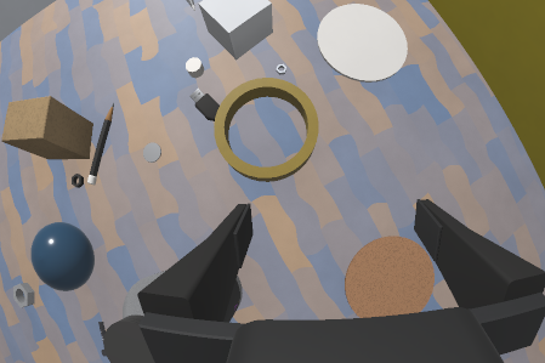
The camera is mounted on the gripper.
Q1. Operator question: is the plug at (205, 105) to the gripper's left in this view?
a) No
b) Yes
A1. b)

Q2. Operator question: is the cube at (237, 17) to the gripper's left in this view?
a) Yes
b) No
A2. a)

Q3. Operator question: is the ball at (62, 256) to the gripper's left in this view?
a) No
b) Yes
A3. b)

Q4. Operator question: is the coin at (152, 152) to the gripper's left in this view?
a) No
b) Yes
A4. b)

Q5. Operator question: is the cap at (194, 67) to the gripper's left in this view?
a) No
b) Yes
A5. b)

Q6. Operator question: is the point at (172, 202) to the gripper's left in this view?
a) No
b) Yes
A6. b)

